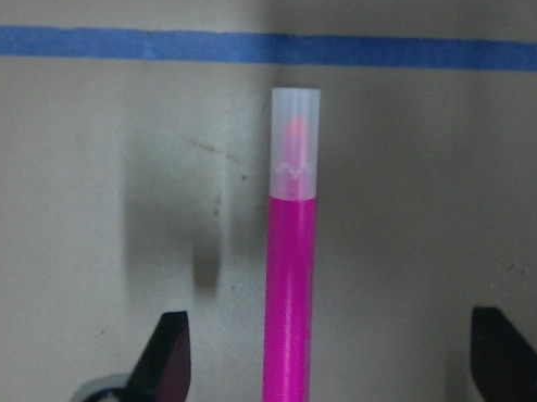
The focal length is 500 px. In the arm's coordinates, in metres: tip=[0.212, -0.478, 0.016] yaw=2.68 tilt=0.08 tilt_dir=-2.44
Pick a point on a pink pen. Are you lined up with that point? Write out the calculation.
Pink pen: pixel (292, 283)
Going straight down, the gripper lands at: (323, 305)
Error right in the picture: about -0.011 m
Error up in the picture: about 0.011 m
Picture right, in the arm's axes = (cos(yaw), sin(yaw)) = (cos(2.68), sin(2.68)) = (-0.895, 0.445)
Picture up, in the arm's axes = (-sin(yaw), cos(yaw)) = (-0.445, -0.895)
Move = error right * picture right + error up * picture up = -0.011 * (-0.895, 0.445) + 0.011 * (-0.445, -0.895) = (0.005, -0.015) m
Target = tip + move = (0.212, -0.478) + (0.005, -0.015) = (0.217, -0.493) m
Length of the move = sqrt(0.005^2 + (-0.015)^2) = 0.016 m
Lined up (within 0.02 m)? 0.016 < 0.02, so yes
